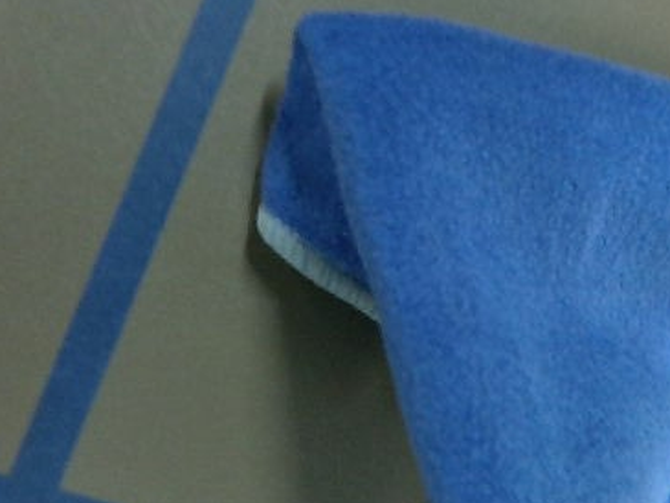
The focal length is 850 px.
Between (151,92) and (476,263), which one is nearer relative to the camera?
(476,263)

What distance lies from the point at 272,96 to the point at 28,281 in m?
0.071

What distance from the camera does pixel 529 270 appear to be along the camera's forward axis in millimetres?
188

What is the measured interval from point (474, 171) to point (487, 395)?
50 millimetres

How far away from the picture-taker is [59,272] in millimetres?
201

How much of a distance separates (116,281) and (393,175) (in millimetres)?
70

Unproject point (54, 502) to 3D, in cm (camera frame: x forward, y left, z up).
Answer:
(20.1, 6.4, -5.7)

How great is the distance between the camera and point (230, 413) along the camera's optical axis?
0.209m

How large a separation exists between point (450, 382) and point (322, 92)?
2.74 inches

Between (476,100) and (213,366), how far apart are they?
0.089 metres

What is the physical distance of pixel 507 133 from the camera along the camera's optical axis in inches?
7.58

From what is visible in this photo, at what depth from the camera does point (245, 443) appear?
210 millimetres

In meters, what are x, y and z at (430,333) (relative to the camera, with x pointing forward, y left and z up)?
(0.177, -0.020, -0.017)

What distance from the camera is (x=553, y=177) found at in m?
0.193

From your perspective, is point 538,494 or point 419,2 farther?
point 419,2

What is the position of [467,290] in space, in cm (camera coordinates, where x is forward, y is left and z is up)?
(18.1, -2.8, -0.8)

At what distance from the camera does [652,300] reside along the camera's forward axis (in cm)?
19.9

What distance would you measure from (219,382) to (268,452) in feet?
0.070

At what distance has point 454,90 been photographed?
0.628 ft

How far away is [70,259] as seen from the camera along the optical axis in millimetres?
202
